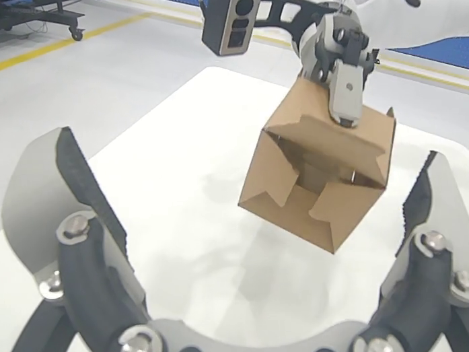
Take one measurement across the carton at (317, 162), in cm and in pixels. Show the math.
Actual size ≈ 8.0 cm
Endpoints: (259, 133), (382, 194)
Size in pixels = √((382 - 259)² + (194 - 133)²) = 137 px
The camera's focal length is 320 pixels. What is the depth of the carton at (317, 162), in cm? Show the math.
Depth = focal length · actual size / size in pixels = 320 · 8.0 / 137 = 18.7 cm
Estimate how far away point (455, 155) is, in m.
0.634
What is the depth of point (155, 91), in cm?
189.5
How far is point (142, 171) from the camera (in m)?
0.416
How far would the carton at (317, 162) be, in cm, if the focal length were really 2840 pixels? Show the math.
Depth = focal length · actual size / size in pixels = 2840 · 8.0 / 137 = 165.8 cm
